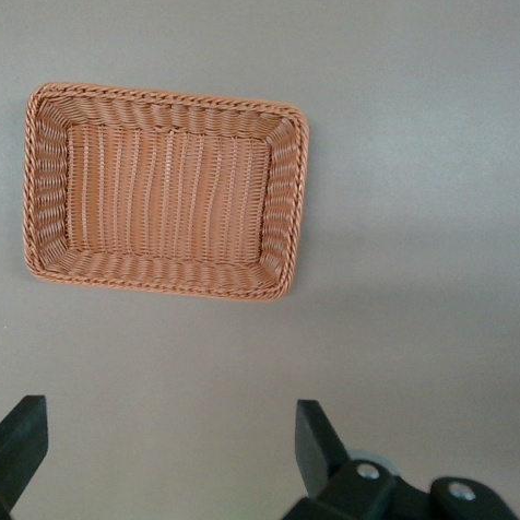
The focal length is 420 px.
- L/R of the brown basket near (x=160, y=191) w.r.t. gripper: left
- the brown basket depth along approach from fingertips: 42 centimeters
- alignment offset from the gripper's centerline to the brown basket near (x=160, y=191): 4 centimeters left; 12 centimeters up
